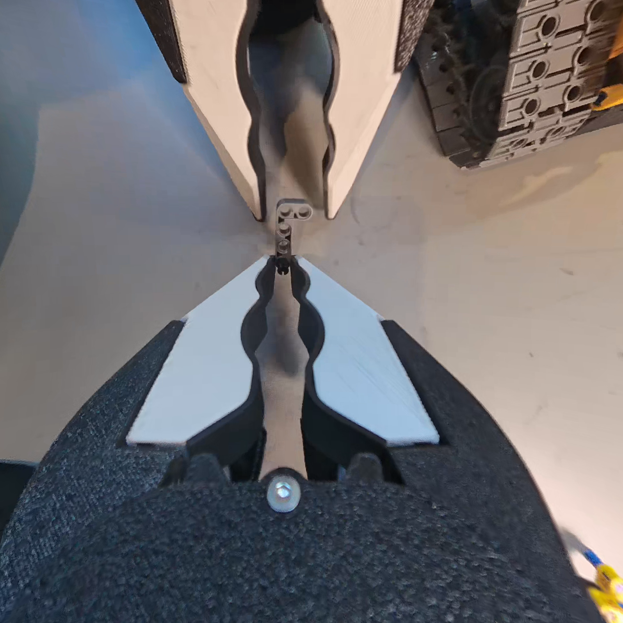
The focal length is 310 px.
**What's the distance from my viewpoint to the spot at column 198, row 312?**
10 centimeters

**Compare the spot at column 396, row 442 with the spot at column 132, row 240: which one is closer to the camera?**
the spot at column 396, row 442

**If I'm looking through this camera, how far away is the spot at column 278, row 464?**
16 centimeters

